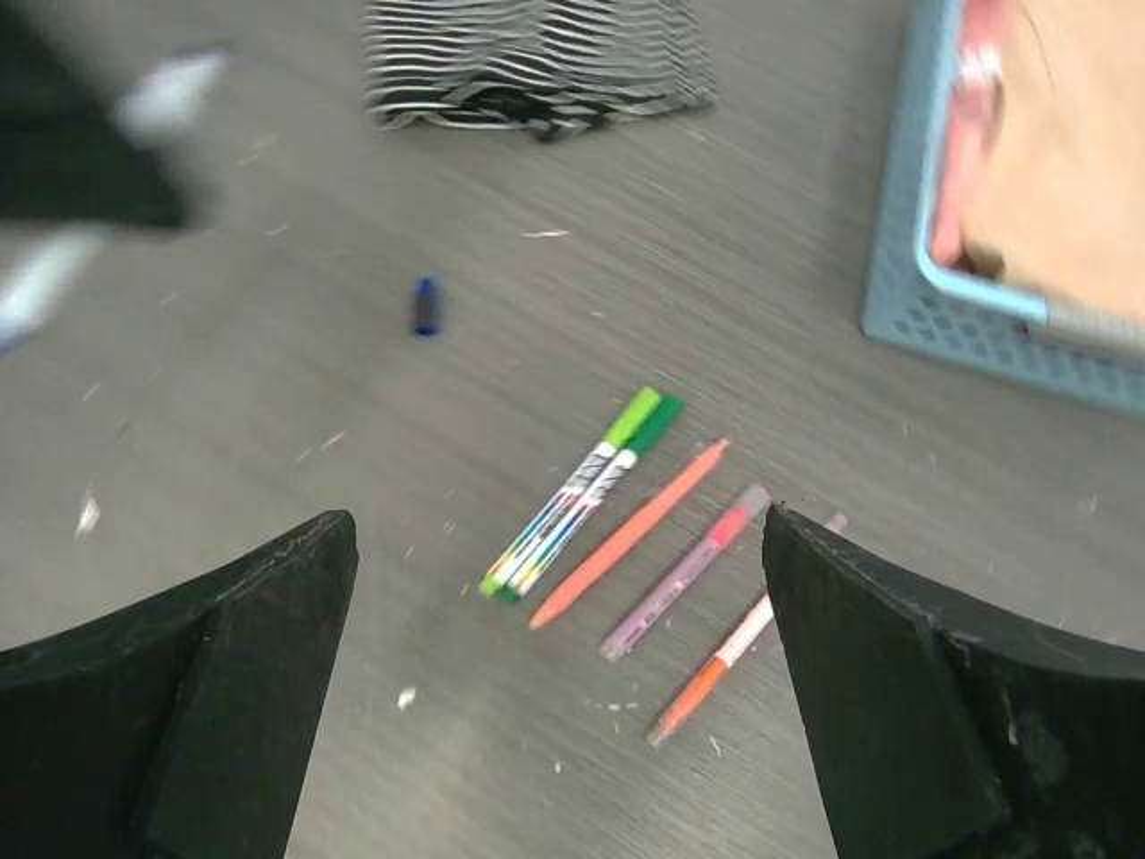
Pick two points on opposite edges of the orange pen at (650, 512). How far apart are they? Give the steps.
True size ≈ 14.5 cm
Endpoints: (529, 628), (728, 440)
Size in the image = √((728 − 529)² + (628 − 440)²) = 274 px
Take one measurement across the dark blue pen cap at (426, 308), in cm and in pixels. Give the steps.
True size ≈ 3.4 cm
Endpoints: (425, 336), (429, 279)
Size in the image = √((429 − 425)² + (336 − 279)²) = 57 px
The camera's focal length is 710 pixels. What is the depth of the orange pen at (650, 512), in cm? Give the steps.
Depth = focal length × true size / size in the image = 710 × 14.5 / 274 = 37.6 cm
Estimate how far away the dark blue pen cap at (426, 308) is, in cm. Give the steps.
Depth = focal length × true size / size in the image = 710 × 3.4 / 57 = 42.4 cm
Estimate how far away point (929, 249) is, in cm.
34.1
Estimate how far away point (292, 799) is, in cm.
11.6
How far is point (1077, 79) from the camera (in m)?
0.384
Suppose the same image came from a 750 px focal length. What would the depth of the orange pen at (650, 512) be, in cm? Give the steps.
Depth = focal length × true size / size in the image = 750 × 14.5 / 274 = 39.7 cm
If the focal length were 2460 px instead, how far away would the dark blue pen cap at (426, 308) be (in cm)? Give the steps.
Depth = focal length × true size / size in the image = 2460 × 3.4 / 57 = 146.7 cm
